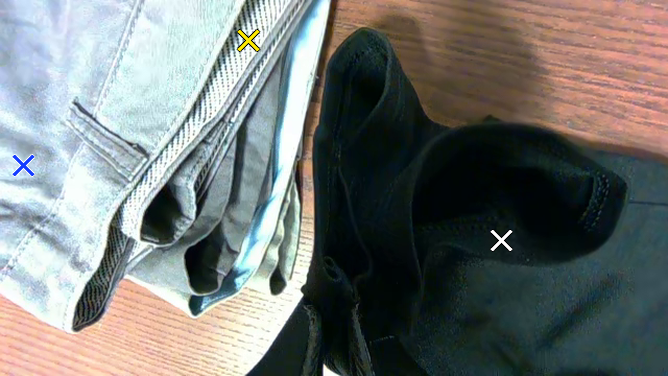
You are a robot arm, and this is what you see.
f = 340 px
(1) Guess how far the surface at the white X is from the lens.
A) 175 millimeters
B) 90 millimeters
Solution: A)
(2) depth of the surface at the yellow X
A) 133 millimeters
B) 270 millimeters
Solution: A)
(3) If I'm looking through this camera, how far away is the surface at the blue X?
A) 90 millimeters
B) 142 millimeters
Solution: B)
